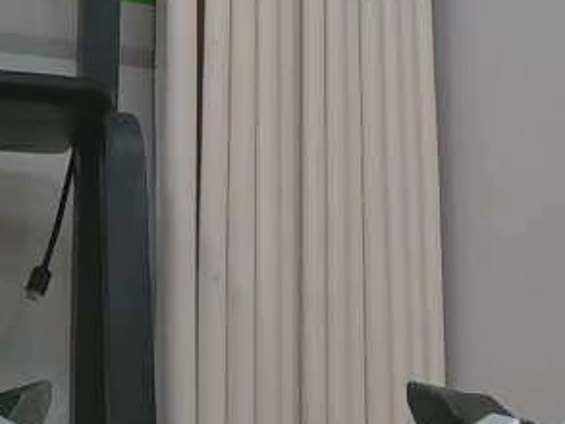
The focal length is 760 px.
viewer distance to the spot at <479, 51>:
38.8 inches
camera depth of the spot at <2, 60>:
35.1 inches
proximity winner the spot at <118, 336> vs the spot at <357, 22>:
the spot at <118, 336>
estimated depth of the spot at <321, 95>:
36.5 inches
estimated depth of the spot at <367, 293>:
36.7 inches
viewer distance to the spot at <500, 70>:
37.7 inches
